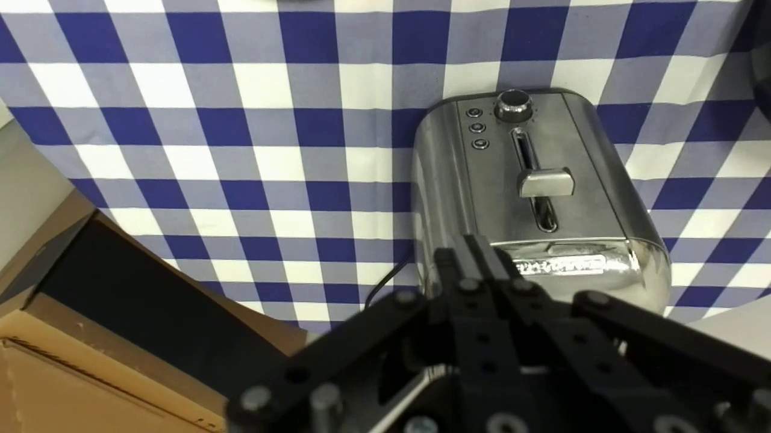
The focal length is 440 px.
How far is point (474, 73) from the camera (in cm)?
36.8
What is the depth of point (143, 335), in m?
0.741
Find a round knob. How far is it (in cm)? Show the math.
Position in the image: (512, 103)
Endpoints: (495, 106), (531, 106)
Span in pixels = 531 - 495 = 36 px
Physical span ~ 2.6 cm
Depth = focal length * physical span / span in pixels = 440 * 2.6 / 36 = 31.8 cm
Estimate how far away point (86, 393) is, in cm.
73.8
